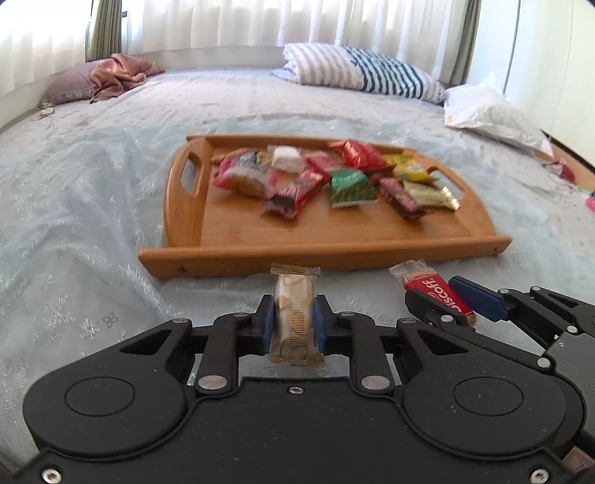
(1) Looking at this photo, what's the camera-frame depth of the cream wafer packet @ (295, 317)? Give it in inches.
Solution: 5.3
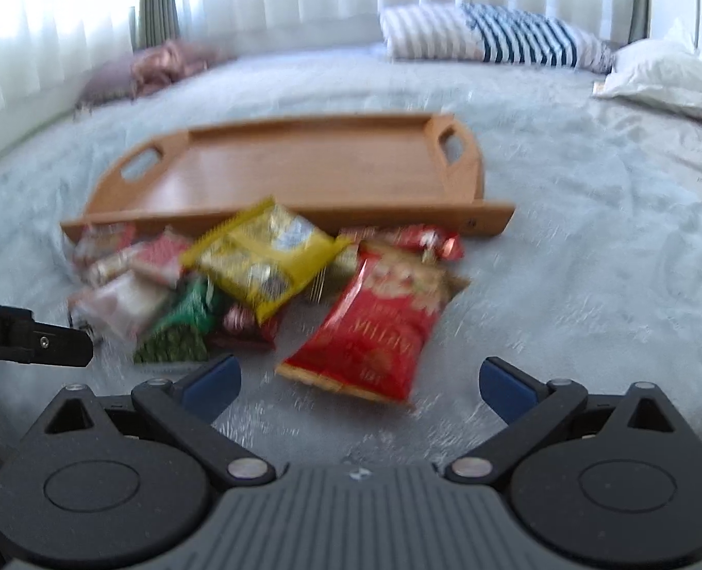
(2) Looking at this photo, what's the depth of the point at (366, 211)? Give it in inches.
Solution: 9.8
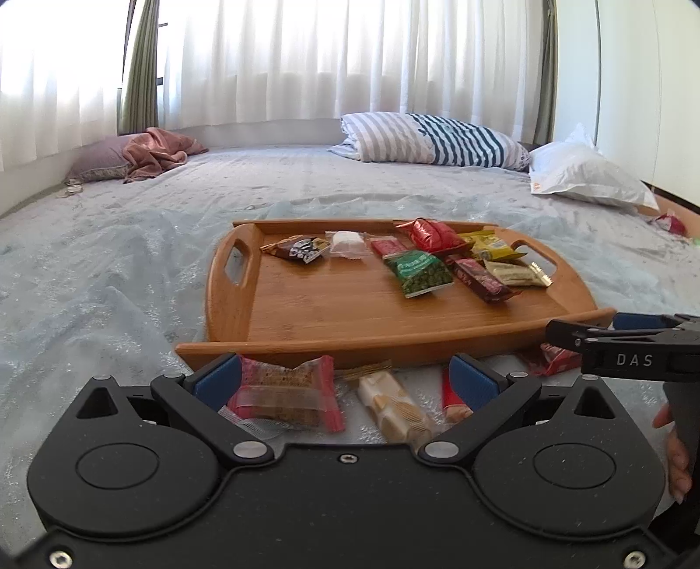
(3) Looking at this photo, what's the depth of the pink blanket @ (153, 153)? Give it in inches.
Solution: 36.4
